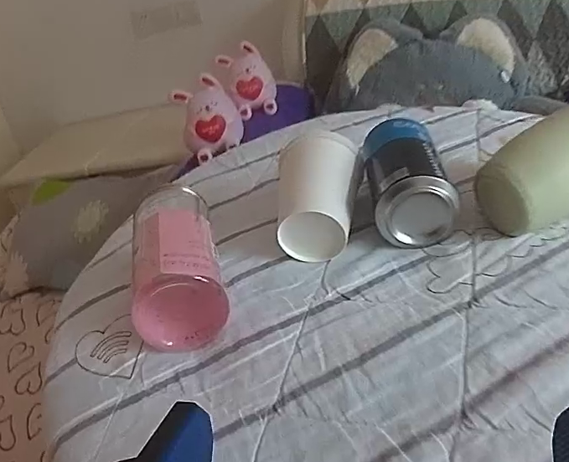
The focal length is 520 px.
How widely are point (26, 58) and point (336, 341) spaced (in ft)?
6.37

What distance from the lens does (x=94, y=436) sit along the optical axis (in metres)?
0.30

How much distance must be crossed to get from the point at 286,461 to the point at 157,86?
1591 millimetres

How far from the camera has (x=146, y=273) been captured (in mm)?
329

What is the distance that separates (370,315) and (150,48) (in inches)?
58.93

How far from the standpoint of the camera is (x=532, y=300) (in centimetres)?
30.3

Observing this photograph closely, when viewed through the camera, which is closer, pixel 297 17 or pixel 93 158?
pixel 297 17

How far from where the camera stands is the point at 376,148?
412 mm

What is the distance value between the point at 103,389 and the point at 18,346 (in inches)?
37.61

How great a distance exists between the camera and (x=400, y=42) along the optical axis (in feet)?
3.39

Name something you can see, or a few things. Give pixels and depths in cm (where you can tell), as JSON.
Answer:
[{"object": "round table", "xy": [473, 414], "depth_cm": 24.6}, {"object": "pink glass cup", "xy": [176, 272]}, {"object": "blue-black metal tumbler", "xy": [411, 184], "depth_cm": 35.6}, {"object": "white paper cup", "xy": [314, 197], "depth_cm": 37.9}, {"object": "green mug", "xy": [545, 180], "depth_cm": 33.6}]

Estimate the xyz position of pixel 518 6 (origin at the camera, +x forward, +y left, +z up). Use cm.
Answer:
(99.7, -49.6, 51.8)

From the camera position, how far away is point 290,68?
1.23 meters

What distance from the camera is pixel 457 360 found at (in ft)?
0.92

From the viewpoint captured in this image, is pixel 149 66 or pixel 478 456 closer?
pixel 478 456

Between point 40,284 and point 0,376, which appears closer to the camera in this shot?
point 0,376

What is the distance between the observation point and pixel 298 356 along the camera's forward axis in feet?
1.04

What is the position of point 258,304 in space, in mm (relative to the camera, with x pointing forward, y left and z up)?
(367, 19, -52)
